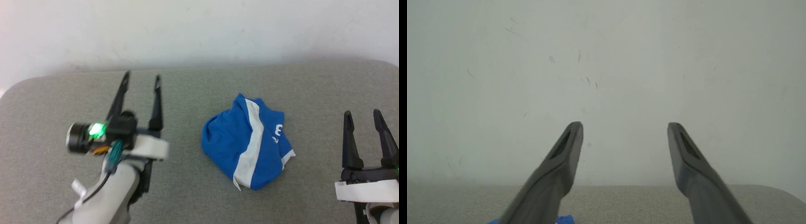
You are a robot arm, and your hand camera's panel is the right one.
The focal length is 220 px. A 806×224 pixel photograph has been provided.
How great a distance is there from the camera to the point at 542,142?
0.574 m

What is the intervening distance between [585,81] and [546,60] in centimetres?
9.8

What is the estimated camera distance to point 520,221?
6.8 centimetres

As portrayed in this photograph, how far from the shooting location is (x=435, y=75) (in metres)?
0.542

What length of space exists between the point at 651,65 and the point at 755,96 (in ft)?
0.836

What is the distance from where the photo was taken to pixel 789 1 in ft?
1.343

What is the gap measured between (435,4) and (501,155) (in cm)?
37.5

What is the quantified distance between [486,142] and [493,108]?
0.328ft

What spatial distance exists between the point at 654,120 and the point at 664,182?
0.171 meters

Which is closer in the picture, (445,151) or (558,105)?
(558,105)

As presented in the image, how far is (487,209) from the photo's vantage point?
0.409 metres

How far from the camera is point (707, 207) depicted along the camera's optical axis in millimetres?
64

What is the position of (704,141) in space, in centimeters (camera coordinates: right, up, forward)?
(23.8, -7.2, 52.7)

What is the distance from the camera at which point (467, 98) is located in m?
0.554

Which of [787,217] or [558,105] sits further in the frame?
[558,105]

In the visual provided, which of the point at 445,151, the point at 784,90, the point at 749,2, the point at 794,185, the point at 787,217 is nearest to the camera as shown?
the point at 787,217

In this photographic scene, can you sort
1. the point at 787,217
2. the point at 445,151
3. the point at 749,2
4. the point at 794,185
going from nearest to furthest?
the point at 787,217 < the point at 749,2 < the point at 794,185 < the point at 445,151

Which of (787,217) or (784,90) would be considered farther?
(784,90)

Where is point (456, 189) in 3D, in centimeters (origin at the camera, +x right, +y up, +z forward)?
(-30.5, -15.9, 48.3)

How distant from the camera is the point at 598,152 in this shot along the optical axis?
567 mm

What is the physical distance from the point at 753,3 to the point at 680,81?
0.219 meters

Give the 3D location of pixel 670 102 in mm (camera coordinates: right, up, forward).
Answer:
(149, 21, 505)

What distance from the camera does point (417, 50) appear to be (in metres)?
0.526
